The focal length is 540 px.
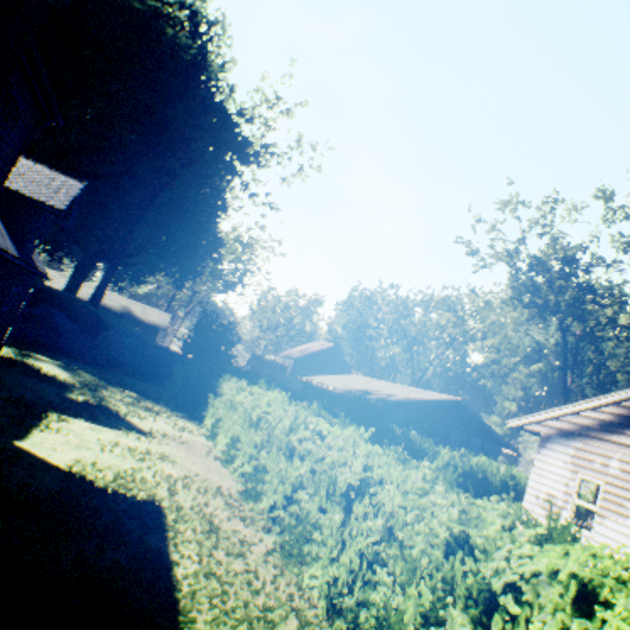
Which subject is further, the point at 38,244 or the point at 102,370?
the point at 102,370

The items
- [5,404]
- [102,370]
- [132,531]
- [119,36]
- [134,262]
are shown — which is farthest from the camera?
[134,262]

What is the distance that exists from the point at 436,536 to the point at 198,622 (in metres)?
2.95

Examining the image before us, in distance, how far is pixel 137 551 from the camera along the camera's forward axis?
818 centimetres

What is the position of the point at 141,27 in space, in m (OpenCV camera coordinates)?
(-11.86, -20.01, 37.60)

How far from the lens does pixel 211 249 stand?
67.4 m

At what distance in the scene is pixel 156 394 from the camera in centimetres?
2900

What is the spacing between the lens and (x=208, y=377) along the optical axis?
26433mm

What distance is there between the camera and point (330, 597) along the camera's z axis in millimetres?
8432

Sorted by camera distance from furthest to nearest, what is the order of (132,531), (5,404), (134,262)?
1. (134,262)
2. (5,404)
3. (132,531)

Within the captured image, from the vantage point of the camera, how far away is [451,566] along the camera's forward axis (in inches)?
242

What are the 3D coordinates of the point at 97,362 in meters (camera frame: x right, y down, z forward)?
(-12.90, 2.63, 35.07)

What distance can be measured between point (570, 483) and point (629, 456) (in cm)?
230

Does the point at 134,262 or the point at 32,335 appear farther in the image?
the point at 134,262

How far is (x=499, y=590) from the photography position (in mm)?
5092

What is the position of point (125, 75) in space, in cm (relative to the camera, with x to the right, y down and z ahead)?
(-1283, -1669, 3787)

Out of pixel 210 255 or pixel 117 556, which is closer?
pixel 117 556

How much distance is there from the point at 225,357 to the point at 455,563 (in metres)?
30.9

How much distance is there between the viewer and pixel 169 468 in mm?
13917

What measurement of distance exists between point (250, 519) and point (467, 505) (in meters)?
6.25

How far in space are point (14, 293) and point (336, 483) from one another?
1641cm

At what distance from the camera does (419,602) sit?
629cm

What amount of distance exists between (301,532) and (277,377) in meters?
71.6
